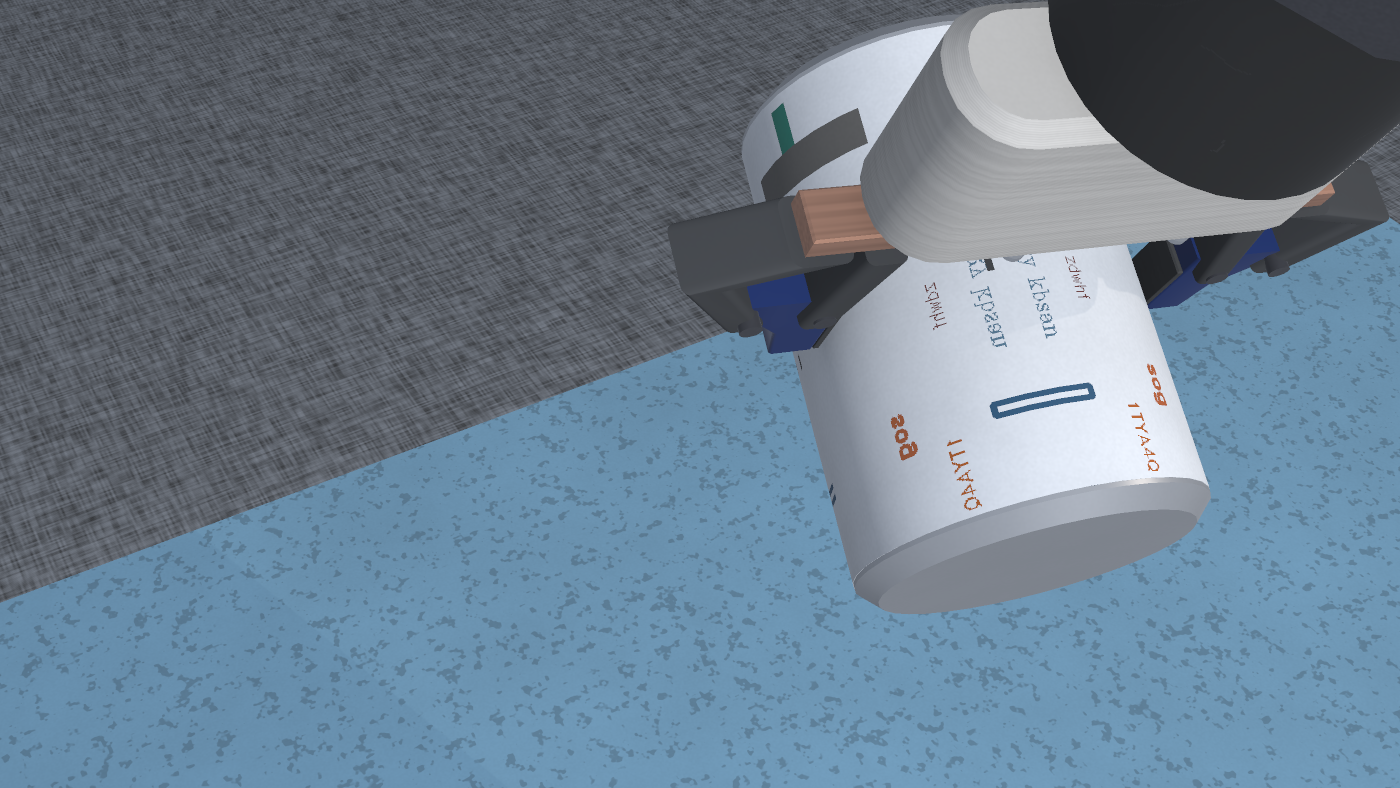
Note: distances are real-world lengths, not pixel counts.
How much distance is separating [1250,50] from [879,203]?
0.075 meters

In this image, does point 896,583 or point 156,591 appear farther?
point 156,591

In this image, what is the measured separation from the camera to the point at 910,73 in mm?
333

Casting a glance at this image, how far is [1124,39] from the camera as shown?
0.775 feet

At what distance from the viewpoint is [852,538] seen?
0.331 meters

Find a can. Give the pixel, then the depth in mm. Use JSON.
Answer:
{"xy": [975, 381], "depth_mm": 312}

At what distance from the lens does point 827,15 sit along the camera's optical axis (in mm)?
2300

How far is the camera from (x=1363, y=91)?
0.730ft

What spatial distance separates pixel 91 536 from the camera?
1542 mm

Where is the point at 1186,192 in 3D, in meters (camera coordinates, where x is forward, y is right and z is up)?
(0.281, 0.082, 0.034)

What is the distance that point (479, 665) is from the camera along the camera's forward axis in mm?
451

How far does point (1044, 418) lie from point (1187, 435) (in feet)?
0.119

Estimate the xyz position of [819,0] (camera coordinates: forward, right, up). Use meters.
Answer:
(2.331, 0.168, 0.554)

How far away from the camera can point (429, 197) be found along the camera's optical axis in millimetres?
1957

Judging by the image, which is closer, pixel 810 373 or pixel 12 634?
pixel 810 373

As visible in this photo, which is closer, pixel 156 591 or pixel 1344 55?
pixel 1344 55

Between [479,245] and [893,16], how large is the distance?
75.3cm

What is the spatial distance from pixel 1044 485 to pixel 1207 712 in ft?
0.565
